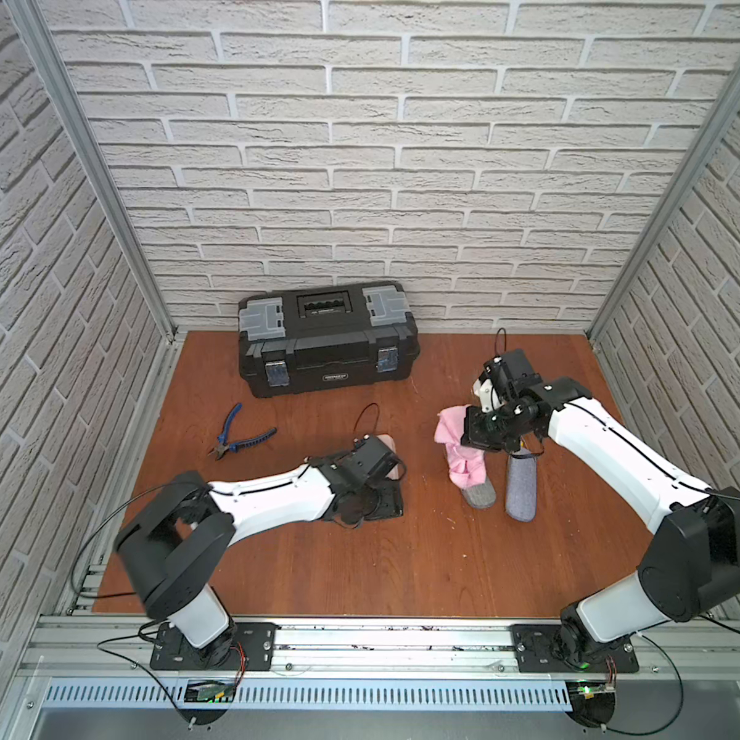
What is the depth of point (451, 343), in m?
1.21
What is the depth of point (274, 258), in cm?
109.6
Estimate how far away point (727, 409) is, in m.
0.82
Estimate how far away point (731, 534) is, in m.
0.46
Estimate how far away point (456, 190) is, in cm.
95.9
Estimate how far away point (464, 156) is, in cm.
90.5
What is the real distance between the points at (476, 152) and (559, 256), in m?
0.35
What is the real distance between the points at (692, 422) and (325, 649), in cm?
83.5
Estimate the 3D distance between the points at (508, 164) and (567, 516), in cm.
72.8
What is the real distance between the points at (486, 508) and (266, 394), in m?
0.56
